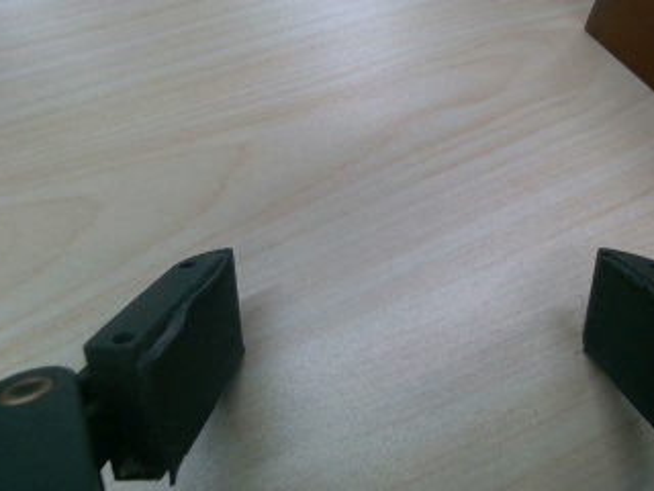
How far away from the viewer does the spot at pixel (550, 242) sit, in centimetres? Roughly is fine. around 11 cm
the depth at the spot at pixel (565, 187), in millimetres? around 119 mm
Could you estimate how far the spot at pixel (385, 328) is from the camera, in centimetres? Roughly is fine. around 10 cm
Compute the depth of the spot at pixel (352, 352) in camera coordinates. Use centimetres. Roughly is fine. around 10 cm
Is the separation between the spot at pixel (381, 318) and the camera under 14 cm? yes
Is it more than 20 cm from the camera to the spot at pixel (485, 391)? no
